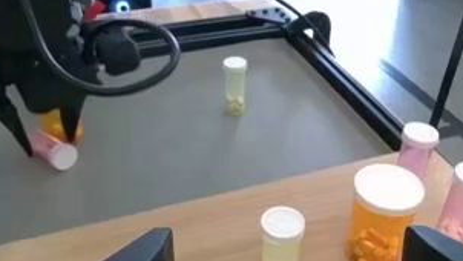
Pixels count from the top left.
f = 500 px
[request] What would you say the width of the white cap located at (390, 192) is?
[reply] Probably around 43 mm.
